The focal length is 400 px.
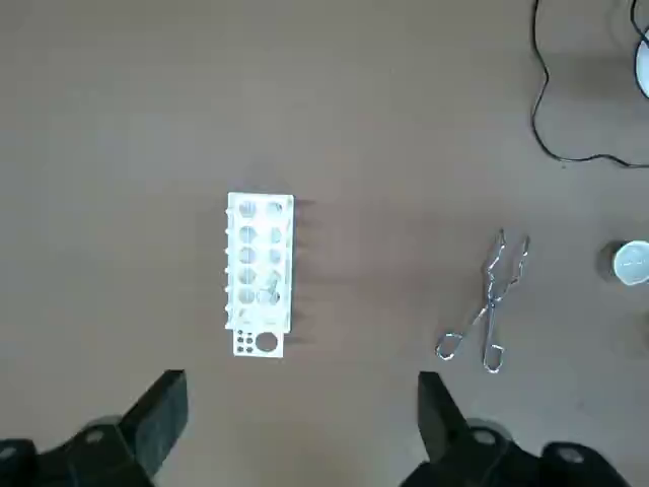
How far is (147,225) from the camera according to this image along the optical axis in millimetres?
614

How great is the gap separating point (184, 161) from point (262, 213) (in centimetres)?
17.9

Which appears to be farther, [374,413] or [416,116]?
[374,413]

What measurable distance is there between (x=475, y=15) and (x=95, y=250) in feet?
2.21

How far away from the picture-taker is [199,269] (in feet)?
2.05

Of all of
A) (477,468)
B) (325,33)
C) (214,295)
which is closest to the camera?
(477,468)

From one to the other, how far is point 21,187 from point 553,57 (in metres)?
0.82

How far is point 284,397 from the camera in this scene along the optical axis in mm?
661

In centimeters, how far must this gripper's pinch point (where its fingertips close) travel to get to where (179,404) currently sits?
4.7

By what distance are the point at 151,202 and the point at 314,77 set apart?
312 mm

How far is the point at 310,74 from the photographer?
0.57 m

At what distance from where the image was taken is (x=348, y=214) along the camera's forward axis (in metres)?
0.61

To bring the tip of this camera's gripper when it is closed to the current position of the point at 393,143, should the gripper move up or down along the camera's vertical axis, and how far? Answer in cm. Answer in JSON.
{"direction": "up", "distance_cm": 20.9}

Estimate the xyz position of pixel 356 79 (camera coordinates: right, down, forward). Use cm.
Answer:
(4.4, -24.8, 57.4)

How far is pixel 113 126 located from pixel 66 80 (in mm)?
92

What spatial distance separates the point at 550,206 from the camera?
0.60 meters

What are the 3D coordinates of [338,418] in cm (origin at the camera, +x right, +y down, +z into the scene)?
(2.0, 28.8, 66.6)

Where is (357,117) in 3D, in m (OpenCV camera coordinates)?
(0.046, -0.196, 0.583)

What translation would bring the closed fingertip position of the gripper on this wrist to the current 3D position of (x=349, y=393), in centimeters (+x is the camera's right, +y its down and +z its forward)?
(4.7, 19.1, 50.2)

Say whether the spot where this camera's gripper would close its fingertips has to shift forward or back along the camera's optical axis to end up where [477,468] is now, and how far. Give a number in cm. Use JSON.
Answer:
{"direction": "back", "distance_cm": 7.2}

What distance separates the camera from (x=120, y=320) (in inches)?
25.22

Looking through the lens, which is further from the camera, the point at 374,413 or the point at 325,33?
the point at 374,413

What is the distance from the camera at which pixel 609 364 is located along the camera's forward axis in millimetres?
645

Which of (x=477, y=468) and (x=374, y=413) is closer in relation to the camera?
(x=477, y=468)

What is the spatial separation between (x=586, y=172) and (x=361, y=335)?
42.7cm

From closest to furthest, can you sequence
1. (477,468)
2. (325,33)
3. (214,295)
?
1. (477,468)
2. (325,33)
3. (214,295)

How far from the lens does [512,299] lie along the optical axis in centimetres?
62.8
